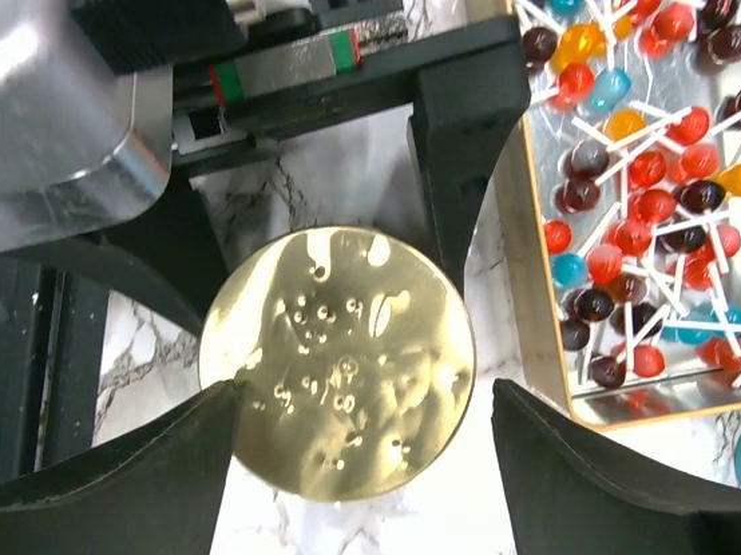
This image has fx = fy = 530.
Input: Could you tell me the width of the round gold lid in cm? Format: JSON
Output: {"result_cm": 7.1}
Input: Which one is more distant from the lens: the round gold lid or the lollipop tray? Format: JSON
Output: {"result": "lollipop tray"}
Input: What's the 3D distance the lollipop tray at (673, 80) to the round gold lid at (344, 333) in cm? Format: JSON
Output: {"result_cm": 17.6}
